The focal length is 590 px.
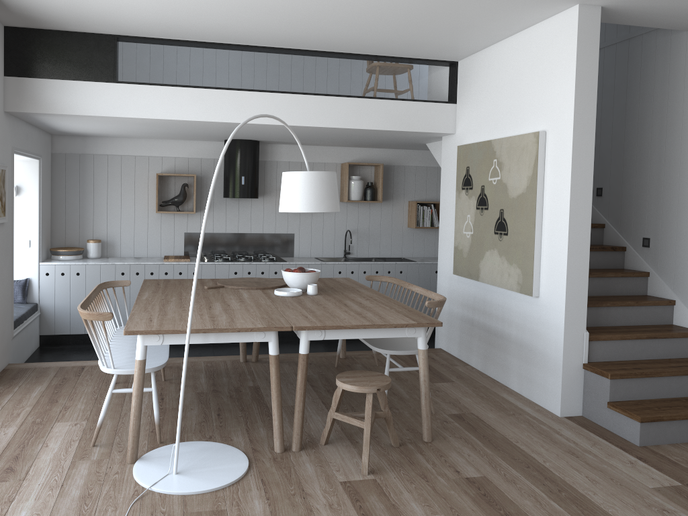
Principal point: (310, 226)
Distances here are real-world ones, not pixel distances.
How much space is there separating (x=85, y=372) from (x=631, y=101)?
5200 mm

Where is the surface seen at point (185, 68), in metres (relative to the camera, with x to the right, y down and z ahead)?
(-1.10, -1.40, 5.27)

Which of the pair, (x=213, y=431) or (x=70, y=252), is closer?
(x=213, y=431)

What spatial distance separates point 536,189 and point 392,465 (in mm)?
2256

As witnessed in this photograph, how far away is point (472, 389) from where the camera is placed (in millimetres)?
4725

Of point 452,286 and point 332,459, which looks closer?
point 332,459

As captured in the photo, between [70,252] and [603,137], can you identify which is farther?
[70,252]

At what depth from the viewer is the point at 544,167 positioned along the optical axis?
4370 mm

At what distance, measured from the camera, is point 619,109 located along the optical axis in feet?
17.4

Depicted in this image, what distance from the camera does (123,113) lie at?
16.7ft

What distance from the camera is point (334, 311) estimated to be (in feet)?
12.8

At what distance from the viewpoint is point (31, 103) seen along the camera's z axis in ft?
16.2

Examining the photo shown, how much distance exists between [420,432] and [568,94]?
2500mm

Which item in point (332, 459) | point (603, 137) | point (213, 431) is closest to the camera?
point (332, 459)

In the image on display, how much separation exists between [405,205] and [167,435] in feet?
15.8

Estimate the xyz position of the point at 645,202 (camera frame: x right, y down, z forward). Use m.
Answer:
(2.82, -0.20, 4.99)

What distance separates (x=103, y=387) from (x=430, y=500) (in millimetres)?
2728

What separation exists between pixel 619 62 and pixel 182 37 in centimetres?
387

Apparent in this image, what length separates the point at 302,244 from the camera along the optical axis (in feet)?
24.4

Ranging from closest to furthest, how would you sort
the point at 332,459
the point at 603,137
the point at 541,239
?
the point at 332,459
the point at 541,239
the point at 603,137

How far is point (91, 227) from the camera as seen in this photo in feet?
22.6

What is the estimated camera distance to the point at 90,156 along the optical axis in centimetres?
685

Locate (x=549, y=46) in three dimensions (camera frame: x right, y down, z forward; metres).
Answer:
(1.74, -1.32, 4.34)
